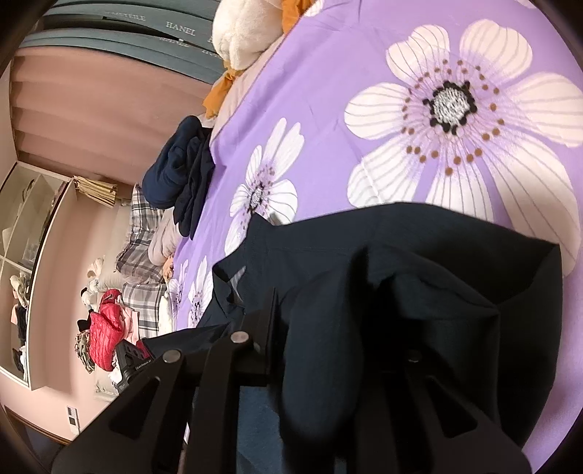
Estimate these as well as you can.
pixel (398,138) or pixel (292,69) nearer to camera
Pixel (398,138), it seems.

how far away is pixel (425,233) from pixel (436,114)
A rough figure will do.
That's roughly 93 mm.

If I'm looking through this camera, how far away is the navy cloth at (419,274)? A rough figure will do.
That's 77 mm.

